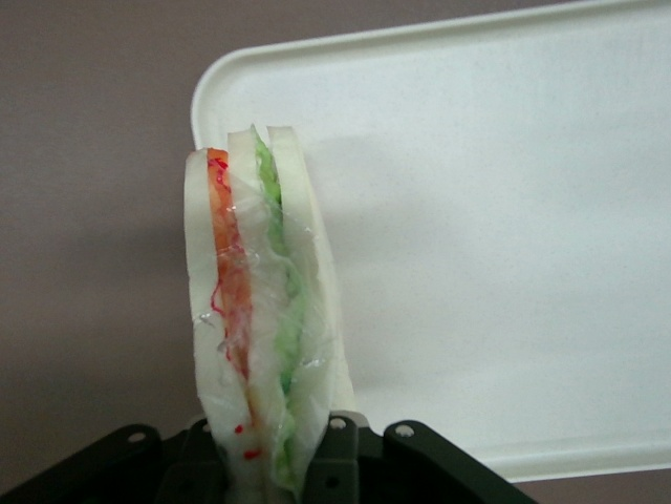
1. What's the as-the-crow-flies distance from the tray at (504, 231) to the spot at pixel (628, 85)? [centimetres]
Approx. 9.8 cm
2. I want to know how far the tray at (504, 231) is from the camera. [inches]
Approx. 9.1 in
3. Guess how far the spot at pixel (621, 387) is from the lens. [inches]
Approx. 9.8 in
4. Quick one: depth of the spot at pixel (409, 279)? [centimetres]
Approx. 23.7 cm
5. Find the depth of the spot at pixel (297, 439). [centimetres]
Approx. 10.3 cm
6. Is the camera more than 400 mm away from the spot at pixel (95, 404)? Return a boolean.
False
